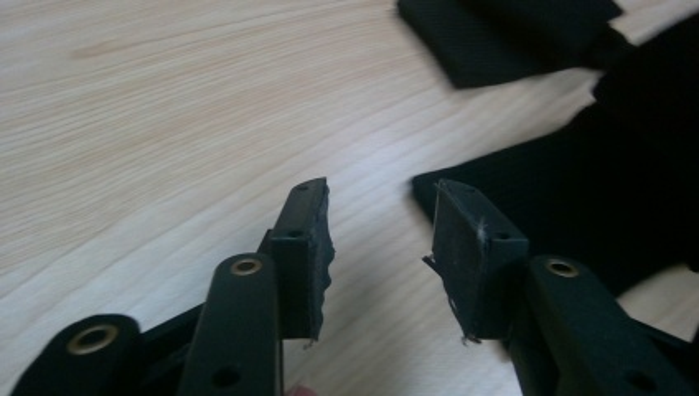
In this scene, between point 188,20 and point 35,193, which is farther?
point 188,20

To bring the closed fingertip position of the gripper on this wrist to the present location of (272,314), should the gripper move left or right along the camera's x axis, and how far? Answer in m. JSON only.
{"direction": "left", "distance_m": 0.022}

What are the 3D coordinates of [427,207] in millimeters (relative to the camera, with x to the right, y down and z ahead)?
(32, 4, 146)

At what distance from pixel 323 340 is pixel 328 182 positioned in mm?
61

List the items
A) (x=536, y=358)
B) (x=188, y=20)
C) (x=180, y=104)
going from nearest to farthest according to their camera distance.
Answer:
(x=536, y=358)
(x=180, y=104)
(x=188, y=20)

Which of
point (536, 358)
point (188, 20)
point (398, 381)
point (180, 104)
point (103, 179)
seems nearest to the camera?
point (536, 358)

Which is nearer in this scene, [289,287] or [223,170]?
[289,287]

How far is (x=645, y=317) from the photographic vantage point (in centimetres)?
13.4

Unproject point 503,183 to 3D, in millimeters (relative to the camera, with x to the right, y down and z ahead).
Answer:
(66, -6, 153)

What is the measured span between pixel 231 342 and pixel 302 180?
0.098 meters

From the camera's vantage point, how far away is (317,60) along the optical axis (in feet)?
0.597

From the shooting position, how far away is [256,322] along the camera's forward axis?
5.7 centimetres

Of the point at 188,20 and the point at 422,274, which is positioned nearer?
the point at 422,274

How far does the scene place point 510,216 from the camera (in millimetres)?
145

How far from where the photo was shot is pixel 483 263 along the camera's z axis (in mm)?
74

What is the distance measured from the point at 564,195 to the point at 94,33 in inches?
9.15

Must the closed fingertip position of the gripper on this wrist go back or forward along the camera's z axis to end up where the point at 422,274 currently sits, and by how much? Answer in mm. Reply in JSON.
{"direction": "forward", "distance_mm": 20}

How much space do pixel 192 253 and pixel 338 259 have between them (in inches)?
2.07

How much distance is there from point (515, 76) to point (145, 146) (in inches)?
7.16

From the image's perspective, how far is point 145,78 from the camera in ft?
0.538

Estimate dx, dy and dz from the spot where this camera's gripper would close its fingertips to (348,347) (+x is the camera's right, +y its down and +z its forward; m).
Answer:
(-0.010, 0.042, 0.005)

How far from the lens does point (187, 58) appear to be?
0.567 feet

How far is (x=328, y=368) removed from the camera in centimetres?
11.4

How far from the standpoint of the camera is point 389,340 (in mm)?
120

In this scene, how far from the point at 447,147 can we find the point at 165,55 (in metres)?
0.142

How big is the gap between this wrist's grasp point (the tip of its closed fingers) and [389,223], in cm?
2.9

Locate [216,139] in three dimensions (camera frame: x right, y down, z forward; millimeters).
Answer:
(-57, -25, 152)
